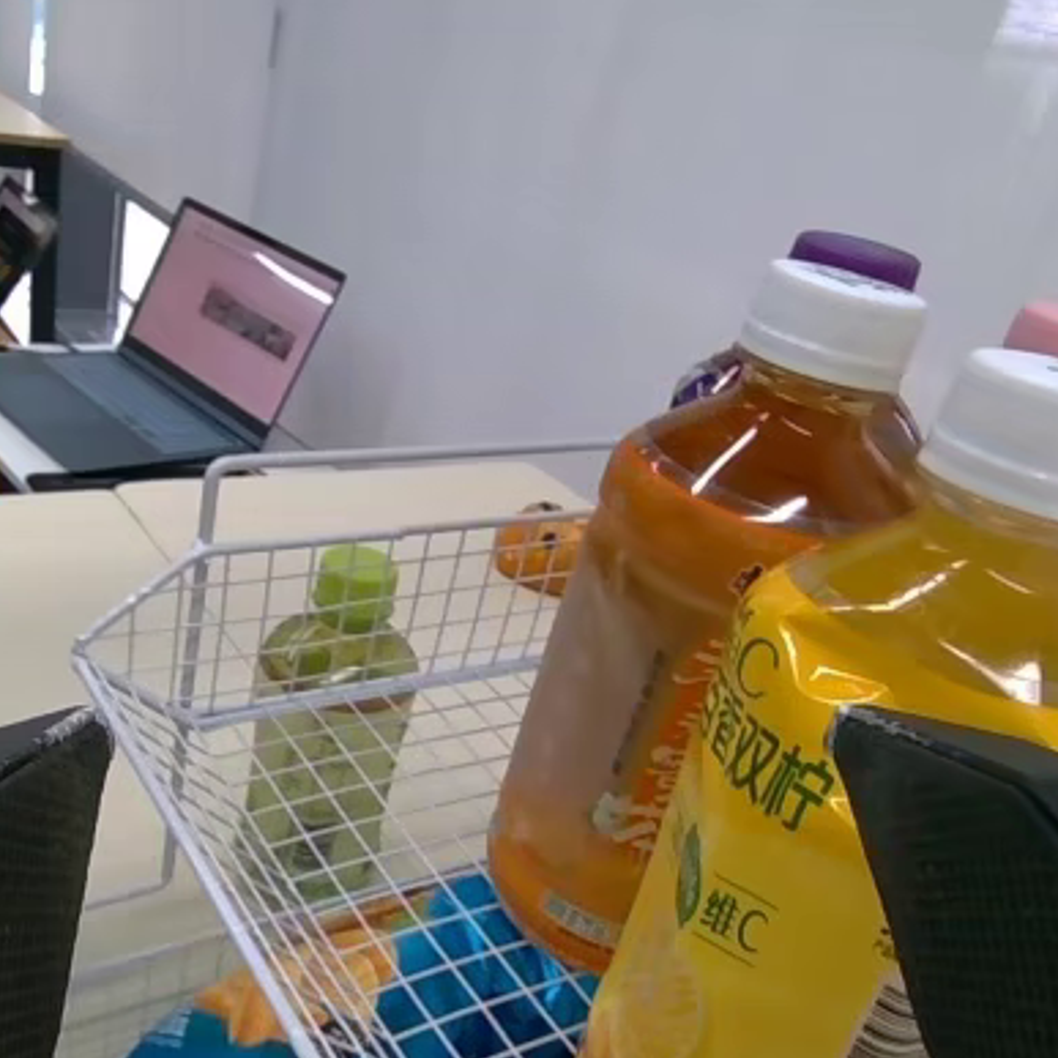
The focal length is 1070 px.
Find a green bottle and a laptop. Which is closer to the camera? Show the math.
Green bottle: at (321, 761), depth: about 36.5 cm
Laptop: at (236, 307), depth: about 118.5 cm
Depths: 36.5 < 118.5
Closer: green bottle
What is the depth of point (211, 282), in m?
1.215
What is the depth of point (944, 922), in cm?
8.5
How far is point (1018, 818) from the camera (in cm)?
7.5
